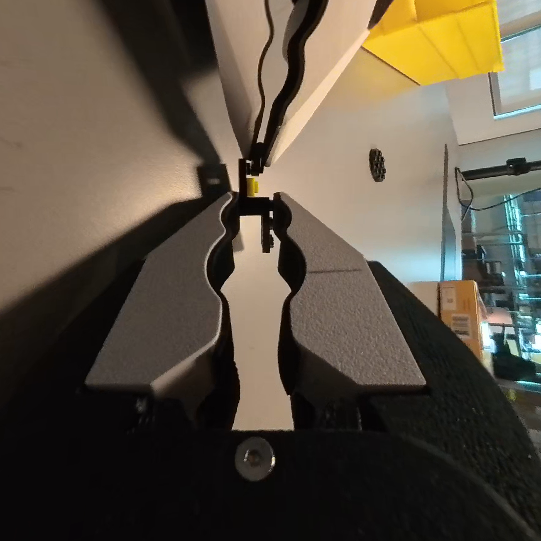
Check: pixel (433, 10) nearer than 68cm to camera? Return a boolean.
true
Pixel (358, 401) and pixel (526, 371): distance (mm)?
Roughly 4270mm in a straight line.
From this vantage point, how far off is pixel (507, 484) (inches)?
It's roughly 2.2in from the lens.
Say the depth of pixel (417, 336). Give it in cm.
The camera is 7.7cm from pixel (417, 336).
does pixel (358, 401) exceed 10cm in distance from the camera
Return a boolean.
false
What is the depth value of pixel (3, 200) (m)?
Looks like 0.082m.
